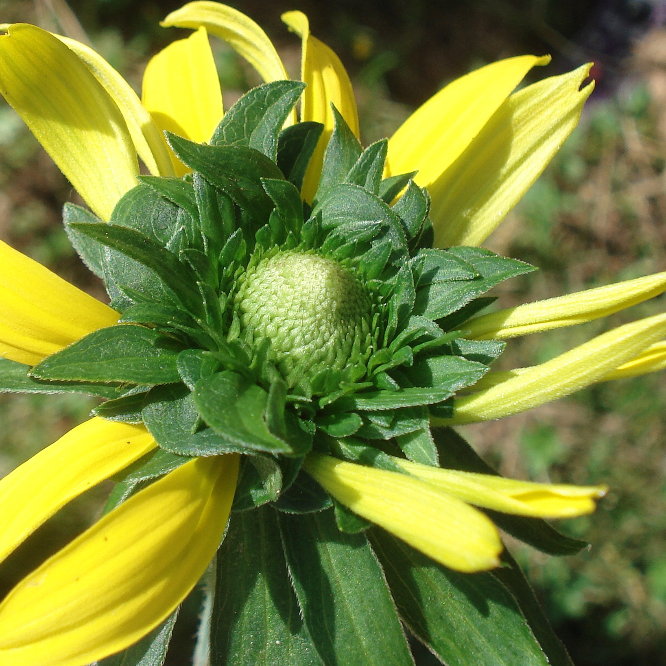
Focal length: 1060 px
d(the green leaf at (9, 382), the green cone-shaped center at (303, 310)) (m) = 0.03
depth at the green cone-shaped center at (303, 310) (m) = 0.11
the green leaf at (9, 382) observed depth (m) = 0.11
